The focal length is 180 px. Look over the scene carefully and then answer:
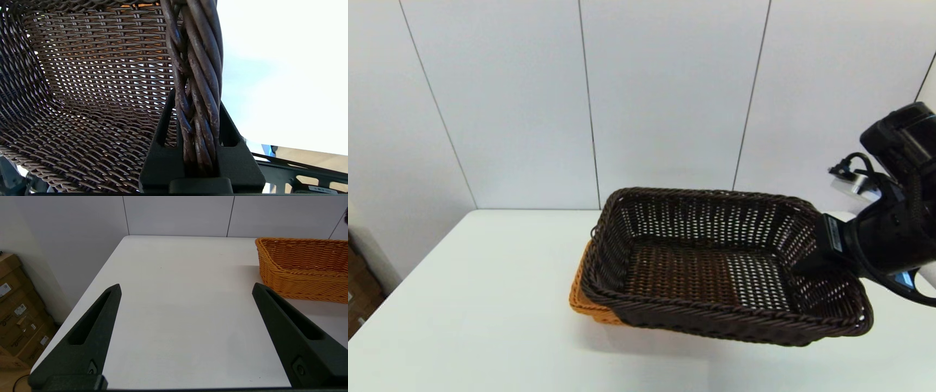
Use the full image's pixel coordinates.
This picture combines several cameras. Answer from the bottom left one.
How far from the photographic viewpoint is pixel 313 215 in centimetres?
64.0

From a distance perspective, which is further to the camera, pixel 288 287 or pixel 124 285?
pixel 124 285

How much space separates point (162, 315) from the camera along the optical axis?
38.4 cm

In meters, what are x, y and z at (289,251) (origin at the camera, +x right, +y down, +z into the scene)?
(0.329, -0.131, 0.508)

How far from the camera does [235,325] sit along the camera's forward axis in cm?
36.7

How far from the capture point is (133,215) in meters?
0.659

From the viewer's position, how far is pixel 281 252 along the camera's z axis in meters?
0.512

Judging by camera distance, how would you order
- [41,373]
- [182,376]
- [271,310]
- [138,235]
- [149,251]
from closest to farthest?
[41,373]
[271,310]
[182,376]
[149,251]
[138,235]

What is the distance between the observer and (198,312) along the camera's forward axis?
392 millimetres

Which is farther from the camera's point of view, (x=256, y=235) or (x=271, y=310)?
(x=256, y=235)

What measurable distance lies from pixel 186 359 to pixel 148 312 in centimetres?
13.5

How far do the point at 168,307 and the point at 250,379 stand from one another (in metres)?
0.212

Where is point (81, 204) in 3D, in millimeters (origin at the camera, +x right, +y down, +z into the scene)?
(-349, -336, 635)

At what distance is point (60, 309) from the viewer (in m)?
1.078

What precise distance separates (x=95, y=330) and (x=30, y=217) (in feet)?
2.841

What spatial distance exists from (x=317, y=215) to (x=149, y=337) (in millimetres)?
745

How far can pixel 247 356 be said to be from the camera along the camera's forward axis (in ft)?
1.031

